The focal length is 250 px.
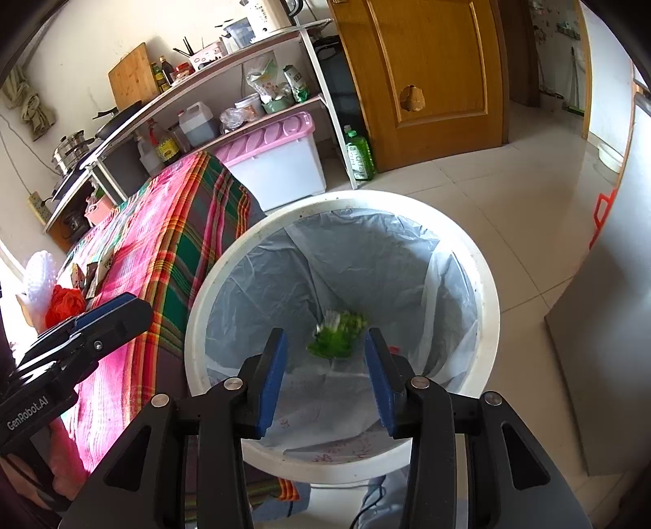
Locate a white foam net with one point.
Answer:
(37, 277)

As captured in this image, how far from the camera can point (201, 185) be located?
1.135 feet

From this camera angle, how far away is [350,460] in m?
0.106

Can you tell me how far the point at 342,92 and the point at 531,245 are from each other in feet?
3.089

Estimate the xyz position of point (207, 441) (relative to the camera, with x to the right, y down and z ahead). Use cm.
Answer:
(-3.1, 4.4, 5.0)

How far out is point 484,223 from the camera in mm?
742

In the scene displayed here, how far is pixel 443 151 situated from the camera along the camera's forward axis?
1004 mm

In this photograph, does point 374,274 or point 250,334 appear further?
point 374,274

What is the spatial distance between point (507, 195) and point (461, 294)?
0.952 metres

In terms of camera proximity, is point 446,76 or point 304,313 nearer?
point 304,313

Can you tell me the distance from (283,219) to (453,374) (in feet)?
0.681

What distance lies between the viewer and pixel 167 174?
404 mm

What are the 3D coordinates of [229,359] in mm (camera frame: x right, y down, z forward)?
(-87, 79, 211)

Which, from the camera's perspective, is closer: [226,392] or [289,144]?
[226,392]

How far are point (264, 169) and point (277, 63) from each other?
0.529m

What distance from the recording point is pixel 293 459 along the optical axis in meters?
0.115

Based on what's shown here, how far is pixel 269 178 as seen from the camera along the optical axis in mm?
985

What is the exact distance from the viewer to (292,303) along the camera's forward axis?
0.308 m
